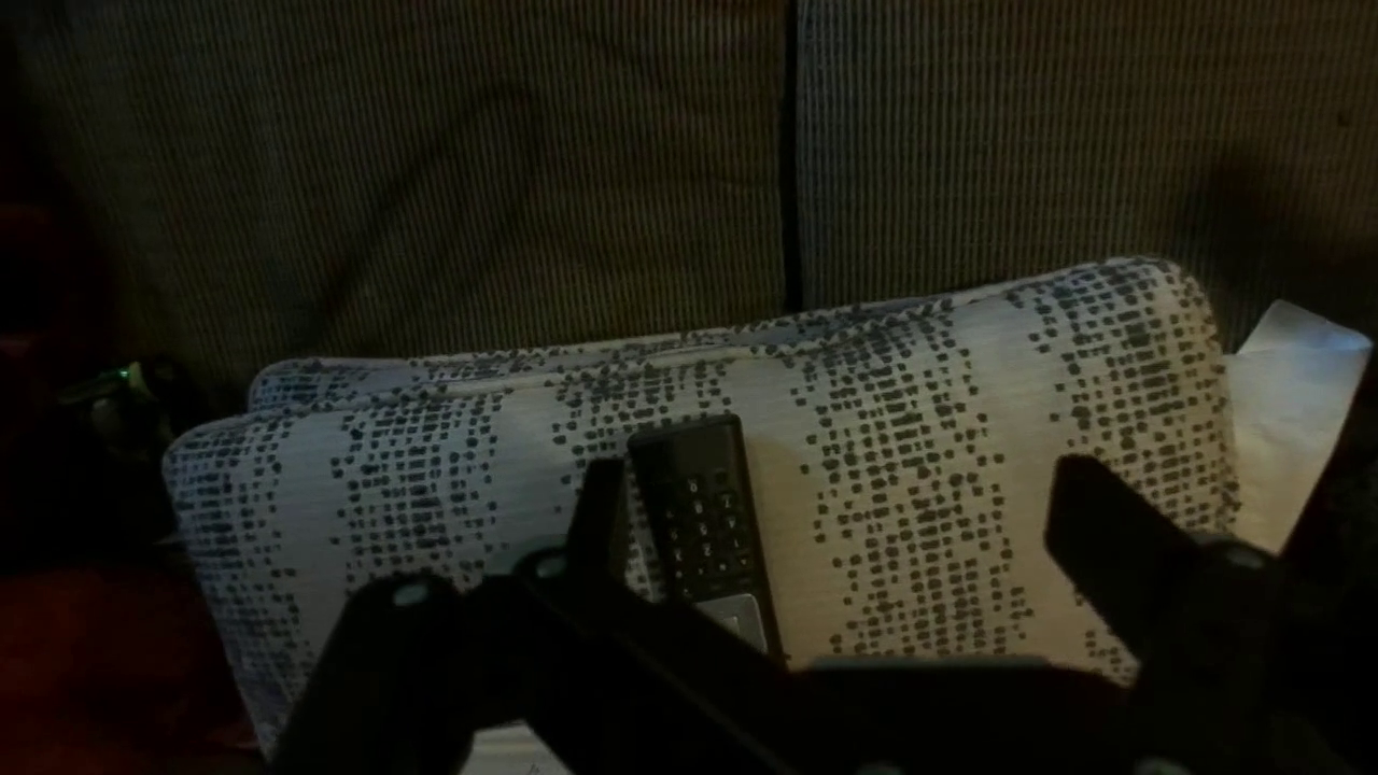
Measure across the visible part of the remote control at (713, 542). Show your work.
Real size: about 4.6 cm
Endpoints: (657, 553), (759, 535)
Size in pixels = sqrt((759 - 657)^2 + (553 - 535)^2) = 104 px
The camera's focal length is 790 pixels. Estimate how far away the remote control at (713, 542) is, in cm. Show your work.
Depth = focal length * real size / size in pixels = 790 * 4.6 / 104 = 34.9 cm
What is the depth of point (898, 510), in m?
0.359
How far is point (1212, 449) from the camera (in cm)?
36.4
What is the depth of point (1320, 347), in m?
0.462
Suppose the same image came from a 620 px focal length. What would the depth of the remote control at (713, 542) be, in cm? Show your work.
Depth = focal length * real size / size in pixels = 620 * 4.6 / 104 = 27.4 cm
